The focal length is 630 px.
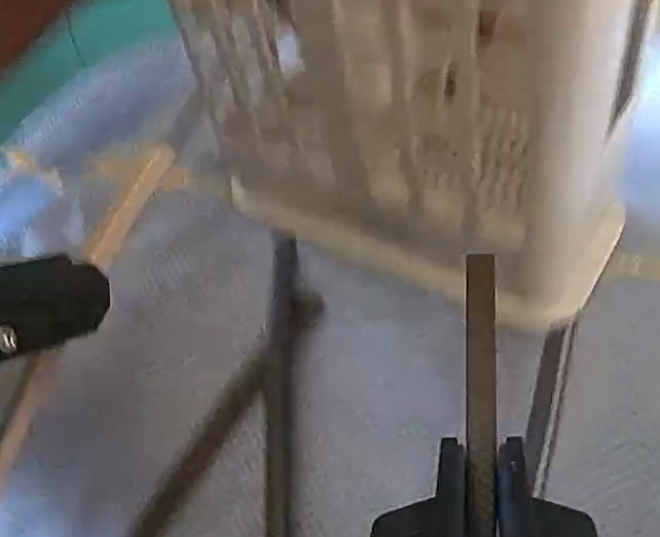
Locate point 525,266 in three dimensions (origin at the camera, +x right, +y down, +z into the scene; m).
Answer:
(0.053, -0.001, 0.165)

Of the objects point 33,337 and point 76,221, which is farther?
point 76,221

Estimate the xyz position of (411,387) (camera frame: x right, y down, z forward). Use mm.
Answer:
(23, 34, 178)

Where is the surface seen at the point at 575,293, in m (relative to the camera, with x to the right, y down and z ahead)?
(0.071, 0.007, 0.174)

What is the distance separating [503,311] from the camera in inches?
6.92

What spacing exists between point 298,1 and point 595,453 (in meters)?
0.140

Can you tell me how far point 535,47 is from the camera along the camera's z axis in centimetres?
11.5

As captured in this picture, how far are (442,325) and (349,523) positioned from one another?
0.066 meters

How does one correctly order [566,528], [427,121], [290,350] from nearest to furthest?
[566,528]
[427,121]
[290,350]

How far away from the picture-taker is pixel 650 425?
0.155 m

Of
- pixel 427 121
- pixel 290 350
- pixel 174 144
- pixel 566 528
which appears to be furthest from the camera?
pixel 174 144

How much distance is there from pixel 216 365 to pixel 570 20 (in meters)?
0.142

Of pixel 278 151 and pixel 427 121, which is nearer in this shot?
pixel 427 121

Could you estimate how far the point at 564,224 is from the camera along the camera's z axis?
15.1 centimetres

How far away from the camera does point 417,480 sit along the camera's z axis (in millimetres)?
161

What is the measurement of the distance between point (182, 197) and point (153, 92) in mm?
73

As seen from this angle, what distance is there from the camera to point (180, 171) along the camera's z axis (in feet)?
0.833

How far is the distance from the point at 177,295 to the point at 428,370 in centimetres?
9.1

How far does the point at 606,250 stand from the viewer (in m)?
0.183

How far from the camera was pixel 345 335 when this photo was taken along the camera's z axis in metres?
0.193

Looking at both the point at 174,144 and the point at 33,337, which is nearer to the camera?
the point at 33,337

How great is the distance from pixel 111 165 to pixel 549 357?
0.195m

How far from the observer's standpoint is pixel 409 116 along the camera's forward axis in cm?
15.2
